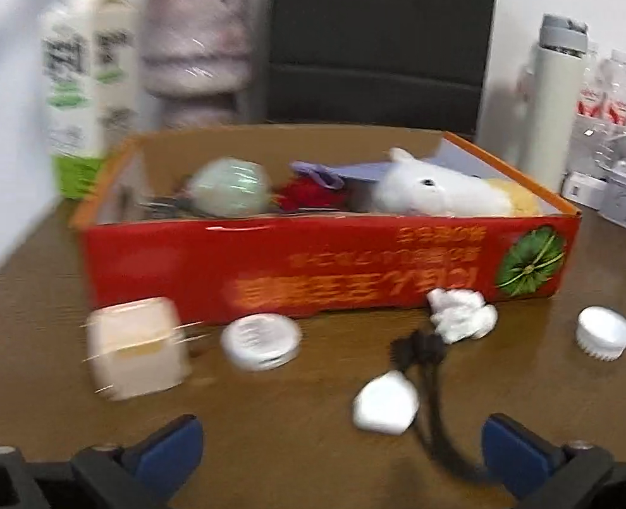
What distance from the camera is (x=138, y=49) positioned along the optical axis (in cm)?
48.0

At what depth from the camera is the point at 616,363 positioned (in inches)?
10.06

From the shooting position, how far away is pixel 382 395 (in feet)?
0.70

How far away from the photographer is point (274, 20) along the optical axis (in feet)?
1.52

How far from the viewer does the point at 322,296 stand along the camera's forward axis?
277mm

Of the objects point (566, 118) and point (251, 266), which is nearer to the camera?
point (251, 266)

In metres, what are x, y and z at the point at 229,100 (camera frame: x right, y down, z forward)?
(-0.098, -0.178, 0.523)

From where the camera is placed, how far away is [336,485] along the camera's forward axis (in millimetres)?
180

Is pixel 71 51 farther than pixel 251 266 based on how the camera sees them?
Yes

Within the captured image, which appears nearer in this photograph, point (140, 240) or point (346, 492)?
point (346, 492)

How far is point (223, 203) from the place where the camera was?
14.22 inches

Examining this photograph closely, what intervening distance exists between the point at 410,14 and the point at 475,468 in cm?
46.1

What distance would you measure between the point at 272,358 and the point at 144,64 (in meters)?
0.40

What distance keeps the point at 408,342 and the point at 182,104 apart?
0.38 metres

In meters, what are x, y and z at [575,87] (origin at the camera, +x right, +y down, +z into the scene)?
(0.306, -0.207, 0.477)

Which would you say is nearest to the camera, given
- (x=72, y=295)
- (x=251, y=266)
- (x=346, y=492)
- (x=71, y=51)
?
(x=346, y=492)

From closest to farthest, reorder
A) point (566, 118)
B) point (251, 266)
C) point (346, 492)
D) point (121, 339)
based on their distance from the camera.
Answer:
point (346, 492), point (121, 339), point (251, 266), point (566, 118)

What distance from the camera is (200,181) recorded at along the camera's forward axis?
371 millimetres

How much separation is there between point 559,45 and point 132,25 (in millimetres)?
464

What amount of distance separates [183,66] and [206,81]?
1.21 inches

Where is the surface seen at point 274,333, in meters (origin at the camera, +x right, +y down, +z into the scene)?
(-0.021, 0.043, 0.257)

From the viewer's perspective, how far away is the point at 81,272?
1.064 feet

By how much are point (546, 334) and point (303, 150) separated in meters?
0.28
